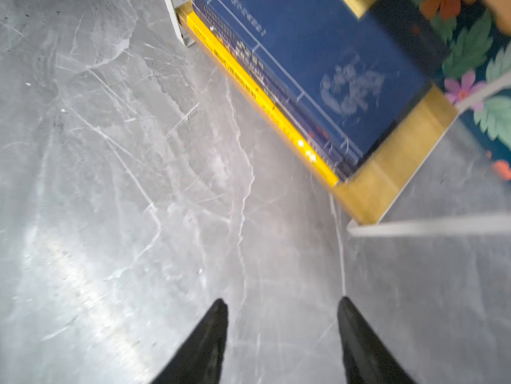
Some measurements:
Hauling the yellow book located at (x=201, y=31) over to the navy book located at (x=353, y=80), which side of the yellow book located at (x=201, y=31) is the trailing side, right or left?
[a] right
[b] left
[b] left
If the yellow book located at (x=201, y=31) were moved to the opposite side of the gripper, would it then be to the left of the gripper from the camera's view?
[a] yes
[b] no
[b] no
Swinging the camera right or left: which one points it more at the navy book located at (x=353, y=80)?
[a] right
[b] left
[a] right
